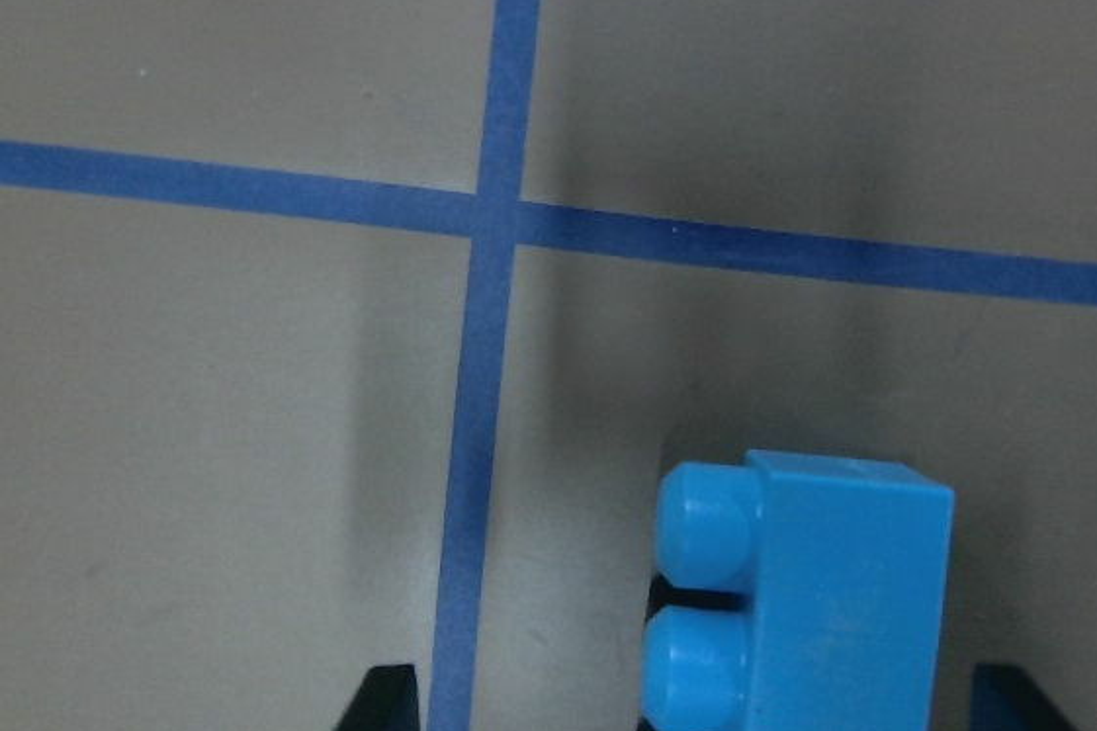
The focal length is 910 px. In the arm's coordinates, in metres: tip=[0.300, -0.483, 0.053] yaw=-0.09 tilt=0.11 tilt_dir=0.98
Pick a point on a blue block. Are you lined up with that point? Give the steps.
Blue block: at (810, 681)
Going straight down, the gripper lands at: (684, 627)
Error right in the image ≈ 0.024 m
Error up in the image ≈ -0.009 m
Image right, in the arm's axes = (cos(yaw), sin(yaw)) = (cos(-0.09), sin(-0.09)) = (0.996, -0.090)
Image up, in the arm's axes = (-sin(yaw), cos(yaw)) = (0.090, 0.996)
Move = error right · image right + error up · image up = 0.024 · (0.996, -0.090) + (-0.009) · (0.090, 0.996) = (0.023, -0.011) m
Goal = tip + move = (0.300, -0.483) + (0.023, -0.011) = (0.323, -0.494) m
Distance to move = √(0.023² + (-0.011)²) = 0.025 m
Lined up (within 0.02 m)? 0.025 ≥ 0.02, so no
